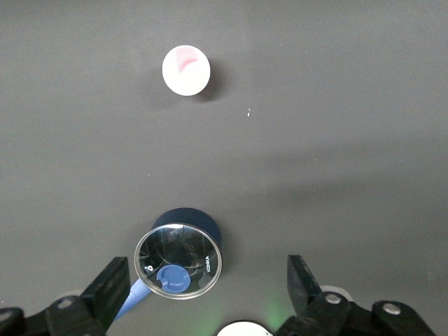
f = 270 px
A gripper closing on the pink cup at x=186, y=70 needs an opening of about 7.7 centimetres.
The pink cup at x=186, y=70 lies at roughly 50.1 centimetres from the camera.
